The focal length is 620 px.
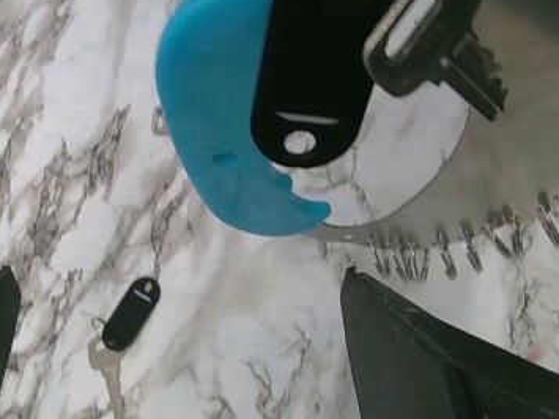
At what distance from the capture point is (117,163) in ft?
1.354

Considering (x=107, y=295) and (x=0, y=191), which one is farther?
(x=0, y=191)

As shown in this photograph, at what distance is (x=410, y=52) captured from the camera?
0.357ft

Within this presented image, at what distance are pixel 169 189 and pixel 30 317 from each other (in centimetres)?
12.4

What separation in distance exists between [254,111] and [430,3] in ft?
0.126

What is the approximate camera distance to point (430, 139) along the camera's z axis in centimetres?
34.7

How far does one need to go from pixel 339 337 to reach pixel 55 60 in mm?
318

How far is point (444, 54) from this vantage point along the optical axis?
0.111 m

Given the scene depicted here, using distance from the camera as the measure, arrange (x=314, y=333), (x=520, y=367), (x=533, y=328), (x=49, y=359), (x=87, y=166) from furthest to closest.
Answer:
(x=87, y=166) > (x=49, y=359) > (x=314, y=333) > (x=533, y=328) > (x=520, y=367)

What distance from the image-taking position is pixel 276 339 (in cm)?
33.0

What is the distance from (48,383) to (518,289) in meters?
0.269

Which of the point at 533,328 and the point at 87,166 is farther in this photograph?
the point at 87,166

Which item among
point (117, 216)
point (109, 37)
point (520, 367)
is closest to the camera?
point (520, 367)

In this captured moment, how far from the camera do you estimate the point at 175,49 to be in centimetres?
12.5

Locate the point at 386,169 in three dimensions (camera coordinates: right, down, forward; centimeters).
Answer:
(5.8, -2.2, 34.8)

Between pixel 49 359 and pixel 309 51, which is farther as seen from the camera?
pixel 49 359

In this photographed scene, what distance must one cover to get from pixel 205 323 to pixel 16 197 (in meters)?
0.187

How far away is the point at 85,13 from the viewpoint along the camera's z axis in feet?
1.588

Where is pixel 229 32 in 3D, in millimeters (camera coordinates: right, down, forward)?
(-10, -34, 120)

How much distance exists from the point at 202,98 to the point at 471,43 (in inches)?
2.23

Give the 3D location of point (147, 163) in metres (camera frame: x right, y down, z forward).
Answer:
(-0.088, -0.031, 0.404)

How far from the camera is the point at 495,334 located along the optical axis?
0.981 ft

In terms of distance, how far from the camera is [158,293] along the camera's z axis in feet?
1.189
